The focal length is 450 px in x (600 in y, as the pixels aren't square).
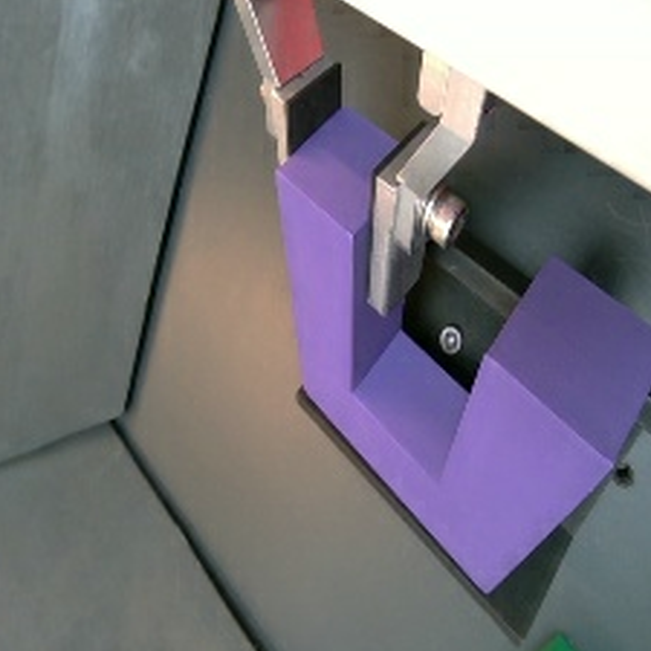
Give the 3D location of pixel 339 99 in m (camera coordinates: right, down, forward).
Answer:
(0.005, -0.053, 0.142)

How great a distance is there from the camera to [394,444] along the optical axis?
16.7 cm

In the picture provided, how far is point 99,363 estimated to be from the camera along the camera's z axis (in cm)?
33.2

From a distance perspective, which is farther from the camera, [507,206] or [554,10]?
[507,206]

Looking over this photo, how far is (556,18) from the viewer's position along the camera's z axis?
63mm

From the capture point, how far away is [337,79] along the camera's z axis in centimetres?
13.7

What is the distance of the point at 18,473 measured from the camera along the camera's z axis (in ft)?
1.164

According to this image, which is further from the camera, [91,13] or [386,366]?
[91,13]

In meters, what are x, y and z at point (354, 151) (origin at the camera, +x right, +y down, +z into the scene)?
(0.009, -0.039, 0.135)

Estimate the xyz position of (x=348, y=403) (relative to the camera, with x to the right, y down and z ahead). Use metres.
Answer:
(0.009, 0.023, 0.180)

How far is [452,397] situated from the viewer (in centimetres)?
17.2

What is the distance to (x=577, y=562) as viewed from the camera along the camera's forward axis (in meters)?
0.187

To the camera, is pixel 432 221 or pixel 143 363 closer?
pixel 432 221

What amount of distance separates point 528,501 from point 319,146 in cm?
9.6

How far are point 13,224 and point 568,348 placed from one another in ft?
1.069

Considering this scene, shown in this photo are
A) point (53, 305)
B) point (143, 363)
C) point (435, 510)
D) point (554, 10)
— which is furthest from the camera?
point (143, 363)

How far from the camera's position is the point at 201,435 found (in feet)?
1.021

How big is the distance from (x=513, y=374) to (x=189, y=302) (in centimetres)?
24.8

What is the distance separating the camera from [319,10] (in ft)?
0.773

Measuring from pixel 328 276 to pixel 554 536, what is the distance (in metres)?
0.127

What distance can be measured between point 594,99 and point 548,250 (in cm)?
13.2

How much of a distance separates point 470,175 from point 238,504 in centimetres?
20.8

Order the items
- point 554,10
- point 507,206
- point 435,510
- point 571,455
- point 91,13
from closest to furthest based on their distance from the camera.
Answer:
point 554,10
point 571,455
point 435,510
point 507,206
point 91,13
